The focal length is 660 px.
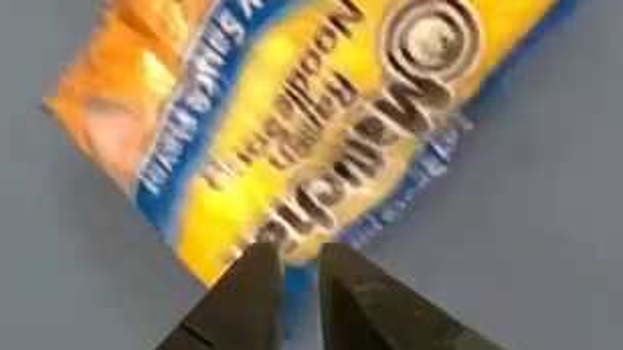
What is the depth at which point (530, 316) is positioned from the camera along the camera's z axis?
169 mm

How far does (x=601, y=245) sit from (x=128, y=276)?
5.78 inches

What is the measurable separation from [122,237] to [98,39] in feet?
0.231

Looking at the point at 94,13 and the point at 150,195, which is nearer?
the point at 150,195

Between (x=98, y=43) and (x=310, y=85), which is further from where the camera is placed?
(x=98, y=43)

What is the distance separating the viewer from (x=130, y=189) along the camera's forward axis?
18.7 cm

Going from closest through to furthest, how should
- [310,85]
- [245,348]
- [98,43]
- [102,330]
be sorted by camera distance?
1. [245,348]
2. [310,85]
3. [98,43]
4. [102,330]

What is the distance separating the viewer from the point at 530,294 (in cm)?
17.0

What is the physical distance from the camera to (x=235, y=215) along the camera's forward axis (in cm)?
17.4

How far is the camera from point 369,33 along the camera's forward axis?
15.5cm

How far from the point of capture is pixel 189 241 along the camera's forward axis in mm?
178

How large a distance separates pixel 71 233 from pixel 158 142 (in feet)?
0.256

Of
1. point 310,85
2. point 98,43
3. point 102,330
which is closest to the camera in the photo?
point 310,85

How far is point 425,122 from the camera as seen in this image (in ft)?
0.523

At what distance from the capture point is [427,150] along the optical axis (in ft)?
0.559

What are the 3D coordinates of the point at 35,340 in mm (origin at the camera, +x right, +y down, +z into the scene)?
(-105, 63, 240)

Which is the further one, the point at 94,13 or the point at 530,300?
the point at 94,13

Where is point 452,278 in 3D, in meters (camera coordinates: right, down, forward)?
(0.037, 0.027, 0.179)

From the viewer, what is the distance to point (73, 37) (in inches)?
9.71

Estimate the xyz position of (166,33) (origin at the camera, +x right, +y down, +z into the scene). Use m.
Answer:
(-0.041, -0.040, 0.182)

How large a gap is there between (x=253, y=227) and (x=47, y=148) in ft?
0.383

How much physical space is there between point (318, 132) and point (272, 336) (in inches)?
3.61
